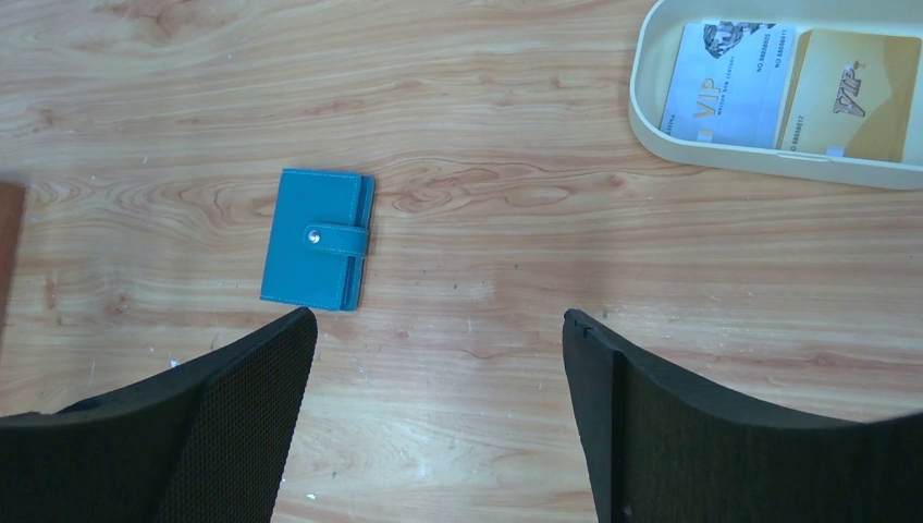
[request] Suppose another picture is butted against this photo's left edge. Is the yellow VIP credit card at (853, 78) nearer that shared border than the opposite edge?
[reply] No
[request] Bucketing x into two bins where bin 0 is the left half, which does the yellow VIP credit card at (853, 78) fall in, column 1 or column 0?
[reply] Column 1
